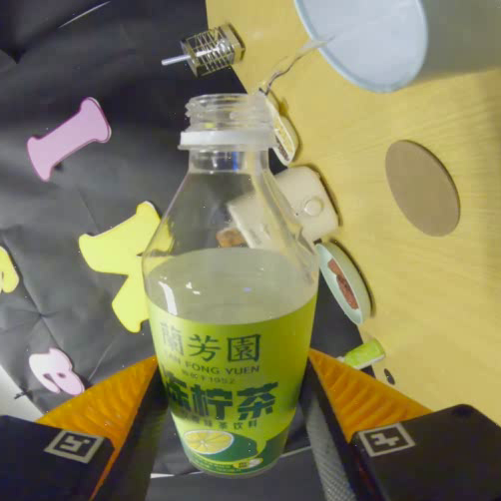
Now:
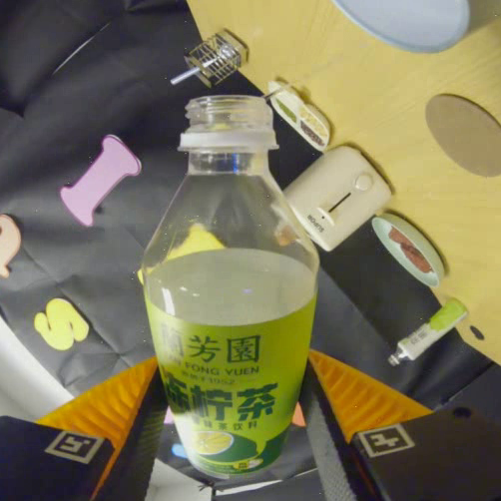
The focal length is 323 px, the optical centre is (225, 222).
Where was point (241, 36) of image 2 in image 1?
[241, 34]
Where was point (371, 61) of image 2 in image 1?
[352, 90]
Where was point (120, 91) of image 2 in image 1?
[115, 59]
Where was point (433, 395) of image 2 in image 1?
hidden
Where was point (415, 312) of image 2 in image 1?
[336, 343]
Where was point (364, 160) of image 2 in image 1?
[321, 185]
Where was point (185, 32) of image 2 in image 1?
[195, 17]
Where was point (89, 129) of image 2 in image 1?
[73, 87]
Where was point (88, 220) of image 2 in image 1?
[46, 174]
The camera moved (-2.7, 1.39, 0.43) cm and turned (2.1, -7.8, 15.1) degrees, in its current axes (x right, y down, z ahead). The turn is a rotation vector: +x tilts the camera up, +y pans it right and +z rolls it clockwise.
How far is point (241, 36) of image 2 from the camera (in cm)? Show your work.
In image 1: (241, 34)
Lens distortion: too large to triangulate
Depth by eye ~ 47.9 cm
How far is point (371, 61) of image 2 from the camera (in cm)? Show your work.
In image 1: (352, 90)
Lens distortion: too large to triangulate
Depth by eye ~ 25.3 cm
